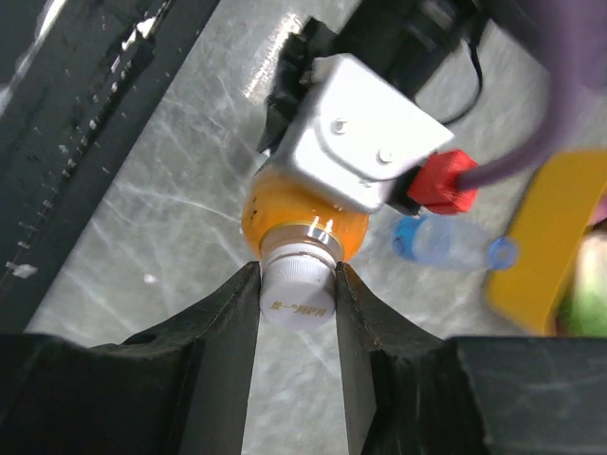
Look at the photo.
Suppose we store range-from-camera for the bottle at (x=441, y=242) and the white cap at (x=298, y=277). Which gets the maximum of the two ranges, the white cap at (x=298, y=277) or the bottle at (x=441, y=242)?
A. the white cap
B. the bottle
B.
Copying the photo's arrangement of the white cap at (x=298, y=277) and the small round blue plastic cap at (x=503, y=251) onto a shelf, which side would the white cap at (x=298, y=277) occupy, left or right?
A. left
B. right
A.
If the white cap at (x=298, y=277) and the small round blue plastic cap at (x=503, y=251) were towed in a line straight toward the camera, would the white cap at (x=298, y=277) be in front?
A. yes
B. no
A.
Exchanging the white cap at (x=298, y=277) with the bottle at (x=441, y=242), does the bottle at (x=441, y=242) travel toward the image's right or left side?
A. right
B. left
B.
